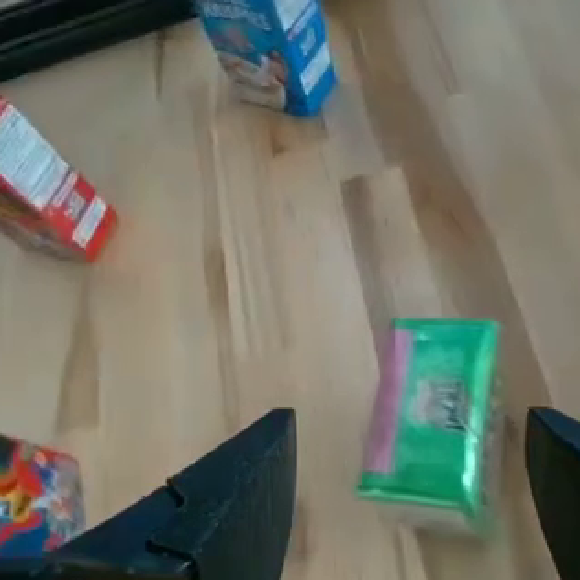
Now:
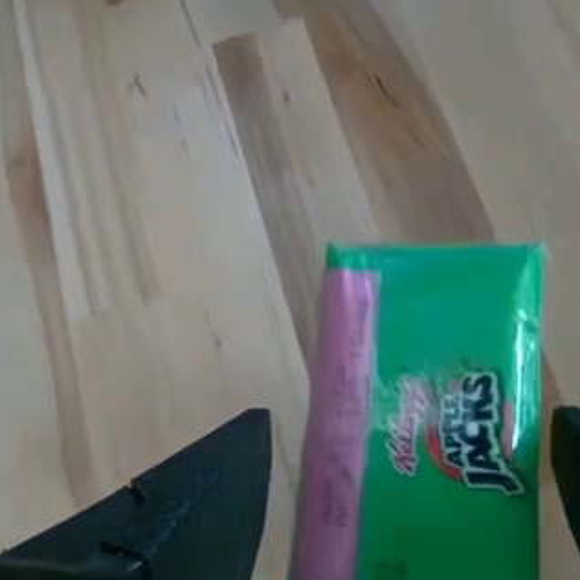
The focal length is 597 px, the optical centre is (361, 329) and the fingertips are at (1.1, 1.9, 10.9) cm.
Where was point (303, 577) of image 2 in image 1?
[372, 467]
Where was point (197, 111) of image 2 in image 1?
[326, 226]
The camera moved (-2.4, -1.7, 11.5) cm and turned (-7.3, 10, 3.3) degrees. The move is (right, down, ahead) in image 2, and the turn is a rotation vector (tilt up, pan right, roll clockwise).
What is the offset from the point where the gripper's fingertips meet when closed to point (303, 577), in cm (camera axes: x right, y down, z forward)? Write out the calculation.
Match in image 1: (372, 467)
Lens distortion: small
Without the rotation = (372, 467) rotated by (7.3, -10, -3.3) degrees = (274, 392)
Disparity in y = 392 - 577 = -185 px
Pixels from centre = 392 - 329 = 63 px
Depth = (focal length * move down - pixels from centre * move ahead) / disparity = (597 * (-1.7) - 63 * 11.5) / (-185) = (-1014.9 - 724.5) / (-185) = -1739.4 / (-185) = 9.4 cm
Right of the camera = (x - centre x) * depth / focal length = (303 - 361) * 9.4 / 597 = -0.9 cm
Down from the camera = (y - centre y) * depth / focal length = (577 - 329) * 9.4 / 597 = 3.9 cm
From the fingertips = (right, down, depth) - fingertips = (-0.9, 3.9, 9.4) - (1.1, 1.9, 10.9) = (-2.0, 2.0, -1.5) cm
Between the fingers? maybe
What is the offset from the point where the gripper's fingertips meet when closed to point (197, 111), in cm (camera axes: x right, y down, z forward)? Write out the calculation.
Match in image 1: (326, 226)
Lens distortion: small, but the parallax is too slight for a reliable depth
Estimated depth: about 26.7 cm
Right of the camera = (x - centre x) * depth / focal length = (197 - 361) * 26.7 / 597 = -7.3 cm
Down from the camera = (y - centre y) * depth / focal length = (111 - 329) * 26.7 / 597 = -9.7 cm
From the fingertips = (right, down, depth) - fingertips = (-7.3, -9.7, 26.7) - (1.1, 1.9, 10.9) = (-8.4, -11.6, 15.8) cm
Between the fingers? no
